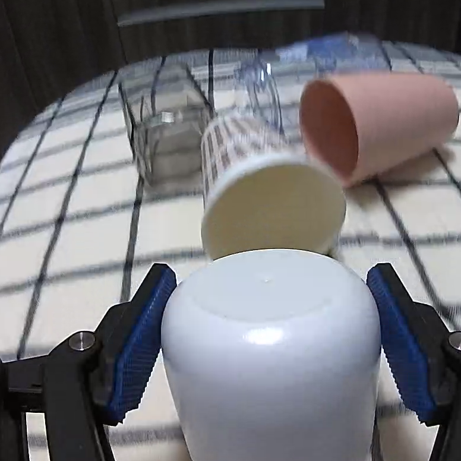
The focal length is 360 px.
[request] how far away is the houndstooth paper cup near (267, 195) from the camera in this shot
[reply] 16.4 cm
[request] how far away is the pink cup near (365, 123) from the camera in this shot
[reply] 20.3 cm
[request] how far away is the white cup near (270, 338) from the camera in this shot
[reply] 7.7 cm
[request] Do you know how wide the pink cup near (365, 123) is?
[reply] 6.5 cm
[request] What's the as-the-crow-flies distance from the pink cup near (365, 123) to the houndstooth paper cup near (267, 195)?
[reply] 7.9 cm
